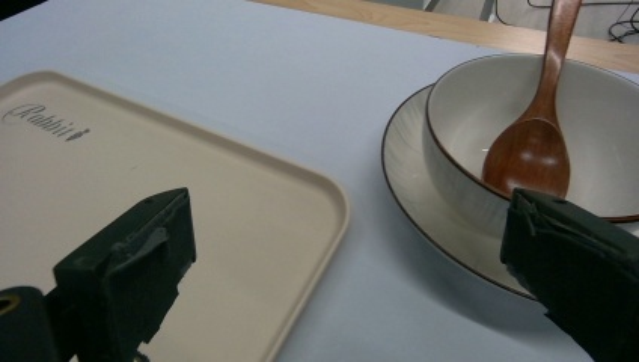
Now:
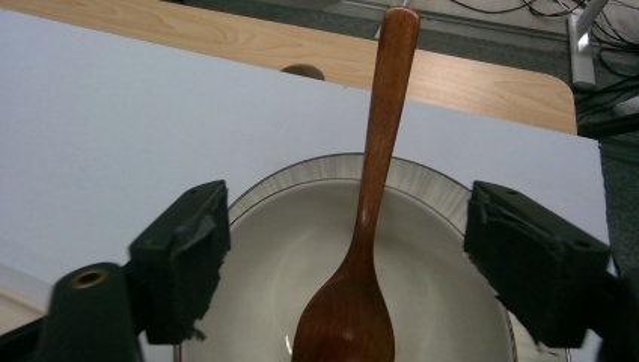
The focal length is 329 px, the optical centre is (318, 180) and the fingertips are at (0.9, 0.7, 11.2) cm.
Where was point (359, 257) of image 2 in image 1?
[544, 101]
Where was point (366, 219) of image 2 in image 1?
[551, 75]
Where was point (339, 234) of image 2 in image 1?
[507, 110]
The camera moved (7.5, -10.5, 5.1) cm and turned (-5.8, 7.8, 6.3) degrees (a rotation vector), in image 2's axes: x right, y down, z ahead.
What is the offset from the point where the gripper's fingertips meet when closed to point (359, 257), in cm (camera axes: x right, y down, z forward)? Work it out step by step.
In image 1: (544, 101)
Lens distortion: small
With the camera's turn undone = (544, 101) rotated by (5.8, -7.8, -6.3) degrees = (478, 51)
Disparity in y = 51 - 257 = -206 px
Pixels from centre = 51 - 180 = -129 px
Depth = (focal length * move down - pixels from centre * move ahead) / disparity = (329 * (-10.5) - (-129) * 5.1) / (-206) = (-3454.5 - (-657.9)) / (-206) = -2796.6 / (-206) = 13.6 cm
Right of the camera = (x - centre x) * depth / focal length = (359 - 318) * 13.6 / 329 = 1.7 cm
Down from the camera = (y - centre y) * depth / focal length = (257 - 180) * 13.6 / 329 = 3.2 cm
From the fingertips = (right, down, depth) - fingertips = (1.7, 3.2, 13.6) - (0.9, 0.7, 11.2) = (0.8, 2.5, 2.4) cm
If I closed now, would that point be between the fingertips? no
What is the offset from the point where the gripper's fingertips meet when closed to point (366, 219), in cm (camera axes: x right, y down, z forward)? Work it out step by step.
In image 1: (551, 75)
Lens distortion: small
With the camera's turn undone = (551, 75) rotated by (5.8, -7.8, -6.3) degrees = (483, 25)
Disparity in y = 25 - 219 = -194 px
Pixels from centre = 25 - 180 = -155 px
Depth = (focal length * move down - pixels from centre * move ahead) / disparity = (329 * (-10.5) - (-155) * 5.1) / (-194) = (-3454.5 - (-790.5)) / (-194) = -2664 / (-194) = 13.7 cm
Right of the camera = (x - centre x) * depth / focal length = (366 - 318) * 13.7 / 329 = 2.0 cm
Down from the camera = (y - centre y) * depth / focal length = (219 - 180) * 13.7 / 329 = 1.6 cm
From the fingertips = (right, down, depth) - fingertips = (2.0, 1.6, 13.7) - (0.9, 0.7, 11.2) = (1.1, 0.9, 2.5) cm
If I closed now, would that point be between the fingertips? no
